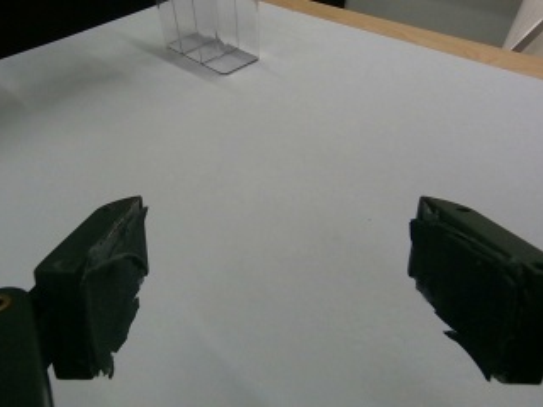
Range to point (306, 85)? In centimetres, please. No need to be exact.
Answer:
40 centimetres
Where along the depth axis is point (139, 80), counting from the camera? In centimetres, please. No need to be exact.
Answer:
42 centimetres
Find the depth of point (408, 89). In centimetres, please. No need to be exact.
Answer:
39 centimetres
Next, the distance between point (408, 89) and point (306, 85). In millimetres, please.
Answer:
104 millimetres
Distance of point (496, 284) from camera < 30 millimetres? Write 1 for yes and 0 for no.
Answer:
0
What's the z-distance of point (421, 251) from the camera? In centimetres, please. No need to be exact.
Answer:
9 centimetres
